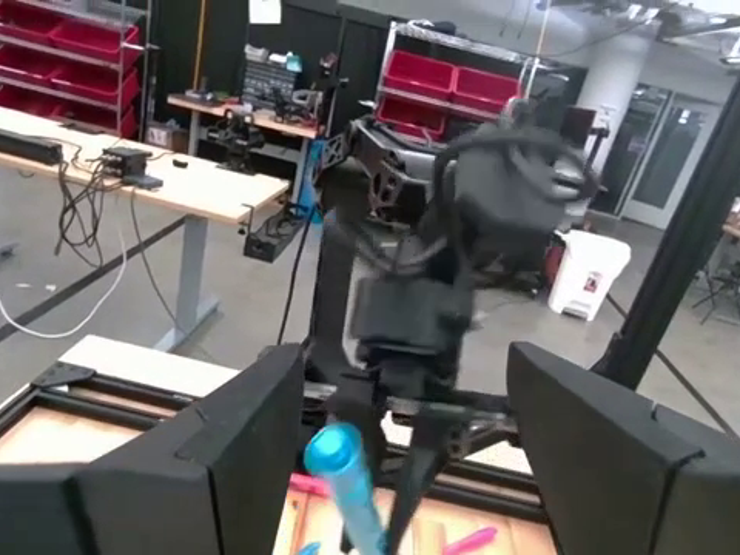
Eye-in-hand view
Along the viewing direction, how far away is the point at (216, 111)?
151.6in
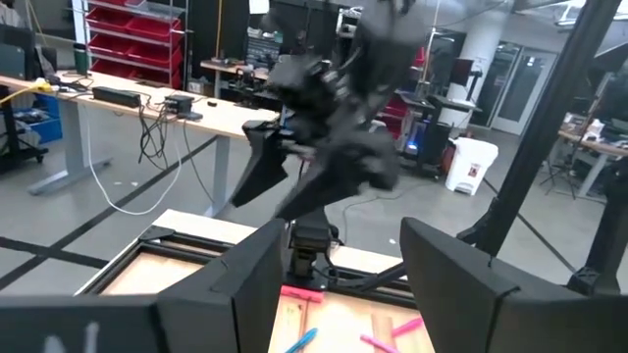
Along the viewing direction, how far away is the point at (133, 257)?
27.1in
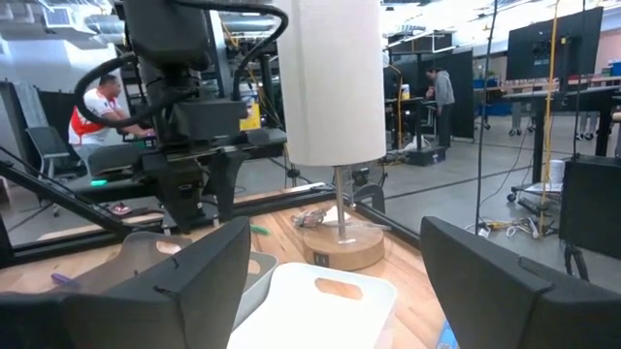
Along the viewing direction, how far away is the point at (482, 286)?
3.0in
